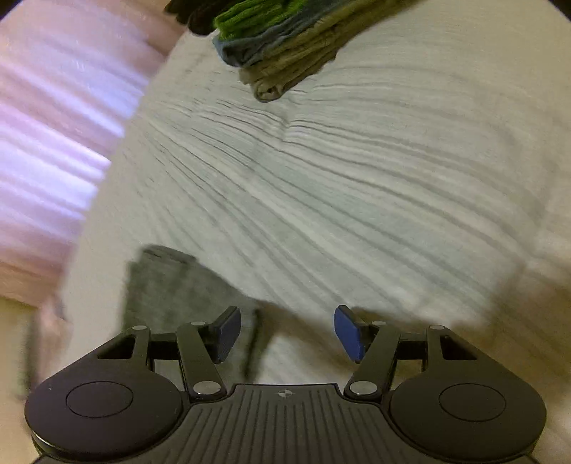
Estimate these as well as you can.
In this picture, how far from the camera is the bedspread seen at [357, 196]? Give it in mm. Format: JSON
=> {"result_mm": 192}
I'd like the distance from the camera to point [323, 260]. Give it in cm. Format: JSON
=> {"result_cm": 20}
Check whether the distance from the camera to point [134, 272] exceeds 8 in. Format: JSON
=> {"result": true}
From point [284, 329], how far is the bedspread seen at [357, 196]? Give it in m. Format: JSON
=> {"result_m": 0.11}
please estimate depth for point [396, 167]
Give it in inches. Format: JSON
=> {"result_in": 7}
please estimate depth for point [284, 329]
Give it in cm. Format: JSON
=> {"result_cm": 20}
